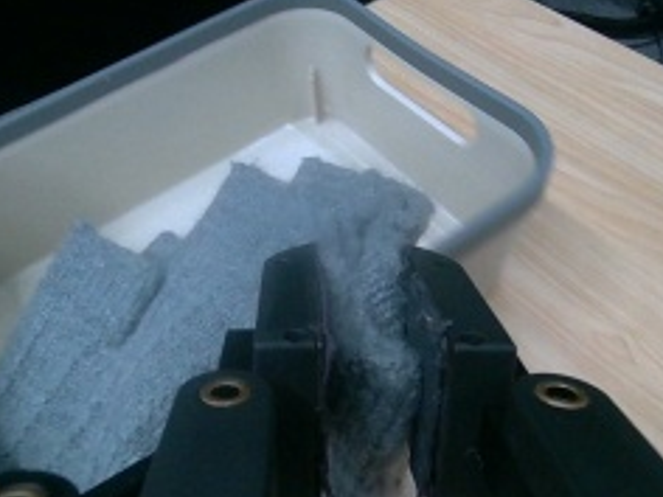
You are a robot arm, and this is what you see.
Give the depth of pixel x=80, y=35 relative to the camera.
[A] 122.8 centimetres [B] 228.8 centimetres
[A] 122.8 centimetres

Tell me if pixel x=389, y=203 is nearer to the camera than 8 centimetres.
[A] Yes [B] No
[B] No

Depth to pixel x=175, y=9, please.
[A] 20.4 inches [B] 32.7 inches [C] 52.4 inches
[C] 52.4 inches

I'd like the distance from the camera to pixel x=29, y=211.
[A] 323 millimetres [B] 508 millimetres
[A] 323 millimetres

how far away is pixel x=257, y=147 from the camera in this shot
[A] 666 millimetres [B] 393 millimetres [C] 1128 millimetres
[B] 393 millimetres

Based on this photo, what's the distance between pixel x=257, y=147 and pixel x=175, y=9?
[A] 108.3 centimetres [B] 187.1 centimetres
[A] 108.3 centimetres

